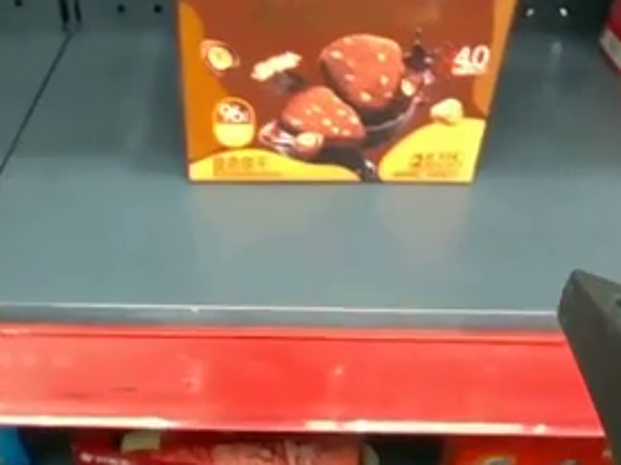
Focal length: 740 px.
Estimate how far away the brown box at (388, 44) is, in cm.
31.2
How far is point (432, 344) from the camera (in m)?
0.282
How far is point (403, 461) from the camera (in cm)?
75.8
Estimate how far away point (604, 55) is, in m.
0.474
